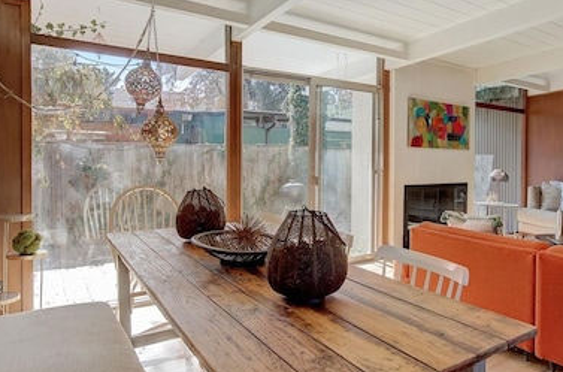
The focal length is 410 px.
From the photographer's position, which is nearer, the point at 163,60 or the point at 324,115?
the point at 163,60

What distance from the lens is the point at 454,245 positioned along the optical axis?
2512 millimetres

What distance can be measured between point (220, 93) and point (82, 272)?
1768 millimetres

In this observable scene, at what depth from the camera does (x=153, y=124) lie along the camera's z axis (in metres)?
2.79

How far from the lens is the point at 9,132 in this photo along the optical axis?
2947 millimetres

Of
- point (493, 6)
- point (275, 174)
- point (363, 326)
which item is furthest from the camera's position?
point (275, 174)

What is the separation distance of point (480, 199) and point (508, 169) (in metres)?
0.87

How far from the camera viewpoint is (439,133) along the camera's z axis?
16.1 feet

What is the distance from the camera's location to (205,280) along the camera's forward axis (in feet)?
4.86

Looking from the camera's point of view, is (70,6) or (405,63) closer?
(70,6)

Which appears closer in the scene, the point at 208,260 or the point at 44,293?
the point at 208,260

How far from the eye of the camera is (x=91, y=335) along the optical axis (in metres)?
1.73

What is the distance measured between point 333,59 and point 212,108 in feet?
4.95

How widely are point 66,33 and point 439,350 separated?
3.28 m

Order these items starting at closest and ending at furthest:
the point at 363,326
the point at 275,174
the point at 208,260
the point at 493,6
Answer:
the point at 363,326 → the point at 208,260 → the point at 493,6 → the point at 275,174

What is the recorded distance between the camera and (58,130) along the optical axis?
124 inches

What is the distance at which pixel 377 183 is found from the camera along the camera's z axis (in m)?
4.67

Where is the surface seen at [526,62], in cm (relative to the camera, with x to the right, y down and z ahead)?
(310, -157, 467)

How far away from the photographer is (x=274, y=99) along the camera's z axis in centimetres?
396

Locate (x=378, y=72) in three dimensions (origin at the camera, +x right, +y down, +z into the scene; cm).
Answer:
(115, -132, 456)

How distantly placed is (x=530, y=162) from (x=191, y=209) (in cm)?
632

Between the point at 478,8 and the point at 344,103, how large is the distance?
5.59 feet

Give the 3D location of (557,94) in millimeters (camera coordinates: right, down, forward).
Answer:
(4437, -1460, 5883)
